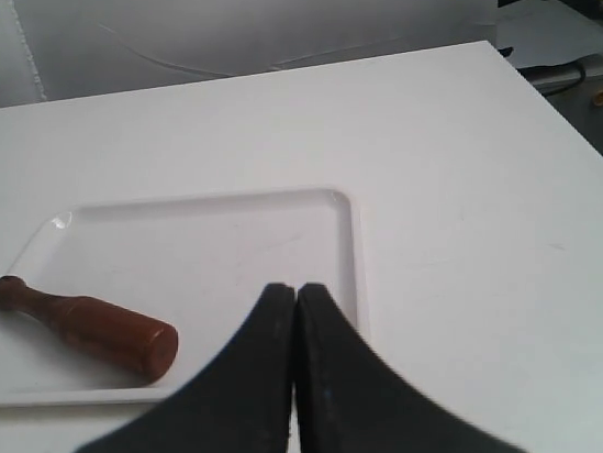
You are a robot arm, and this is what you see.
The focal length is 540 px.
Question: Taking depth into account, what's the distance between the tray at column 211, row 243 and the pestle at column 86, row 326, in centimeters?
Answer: 12.0 cm.

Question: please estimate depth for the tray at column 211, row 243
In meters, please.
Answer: 0.407 m.

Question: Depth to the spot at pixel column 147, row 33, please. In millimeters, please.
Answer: 728 mm.

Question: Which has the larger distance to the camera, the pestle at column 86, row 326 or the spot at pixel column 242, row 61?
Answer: The spot at pixel column 242, row 61.

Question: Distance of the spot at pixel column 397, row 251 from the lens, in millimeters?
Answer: 378 mm.

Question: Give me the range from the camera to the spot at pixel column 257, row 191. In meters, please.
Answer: 0.443 m.

